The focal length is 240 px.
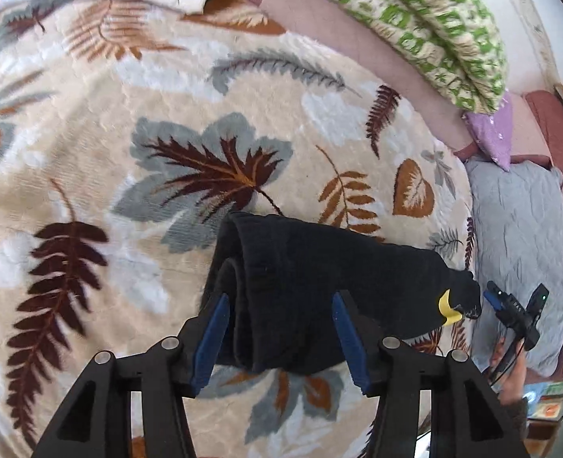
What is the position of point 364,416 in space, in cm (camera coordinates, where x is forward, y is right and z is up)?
(21.4, 10.0, -22.5)

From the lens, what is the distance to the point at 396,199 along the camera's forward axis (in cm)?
31.7

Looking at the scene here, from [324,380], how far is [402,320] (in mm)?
115

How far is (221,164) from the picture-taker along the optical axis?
196 mm

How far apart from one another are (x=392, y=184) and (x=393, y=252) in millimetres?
127

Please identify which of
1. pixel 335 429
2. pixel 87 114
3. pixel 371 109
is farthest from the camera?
pixel 371 109

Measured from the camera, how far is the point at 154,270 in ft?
0.49

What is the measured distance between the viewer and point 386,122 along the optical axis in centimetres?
35.9

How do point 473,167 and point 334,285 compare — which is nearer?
point 334,285

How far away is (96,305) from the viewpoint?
121mm

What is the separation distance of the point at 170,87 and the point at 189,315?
19.9cm

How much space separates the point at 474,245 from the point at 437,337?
1.083ft

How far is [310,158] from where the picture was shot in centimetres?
24.9

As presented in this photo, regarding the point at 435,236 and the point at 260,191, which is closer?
the point at 260,191

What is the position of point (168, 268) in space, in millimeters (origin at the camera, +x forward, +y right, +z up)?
(156, -79, -27)

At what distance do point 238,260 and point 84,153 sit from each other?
14.7 cm

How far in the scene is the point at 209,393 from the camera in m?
0.15

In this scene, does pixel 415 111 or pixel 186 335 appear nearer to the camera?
pixel 186 335

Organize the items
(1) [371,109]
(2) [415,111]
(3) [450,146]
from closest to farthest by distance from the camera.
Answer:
(1) [371,109]
(2) [415,111]
(3) [450,146]

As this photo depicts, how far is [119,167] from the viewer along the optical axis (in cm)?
14.9

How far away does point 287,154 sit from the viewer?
9.21 inches

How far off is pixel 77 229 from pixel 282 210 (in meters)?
0.17

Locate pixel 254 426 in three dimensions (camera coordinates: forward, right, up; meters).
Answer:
(0.156, -0.023, -0.168)
